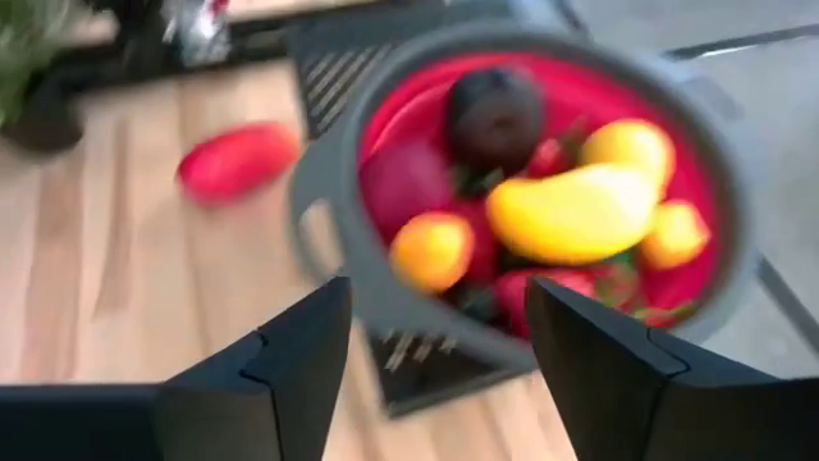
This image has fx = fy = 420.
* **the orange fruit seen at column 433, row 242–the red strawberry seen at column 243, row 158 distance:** 11.5 in
